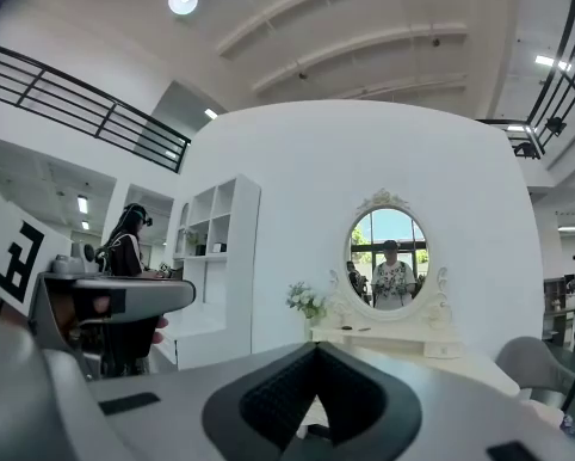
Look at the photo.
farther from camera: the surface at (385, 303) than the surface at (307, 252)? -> No.
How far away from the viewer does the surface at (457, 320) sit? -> 20.6 inches.
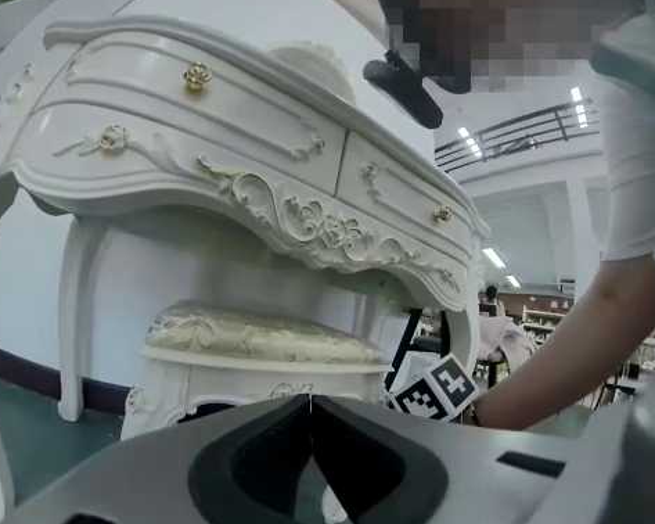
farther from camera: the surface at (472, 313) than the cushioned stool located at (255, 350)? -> Yes.
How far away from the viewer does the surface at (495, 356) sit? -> 18.0 inches.
